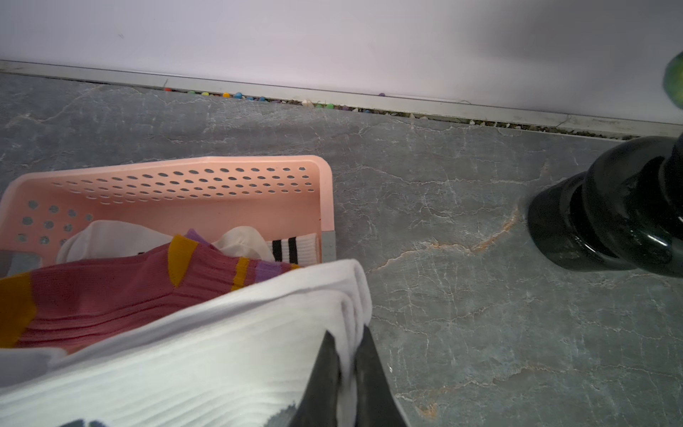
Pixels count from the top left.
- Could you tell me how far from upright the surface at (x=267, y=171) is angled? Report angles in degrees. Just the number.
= 2
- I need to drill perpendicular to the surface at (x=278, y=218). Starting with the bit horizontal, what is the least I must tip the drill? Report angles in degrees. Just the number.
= 83
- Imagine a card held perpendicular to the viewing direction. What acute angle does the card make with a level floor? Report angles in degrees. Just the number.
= 16
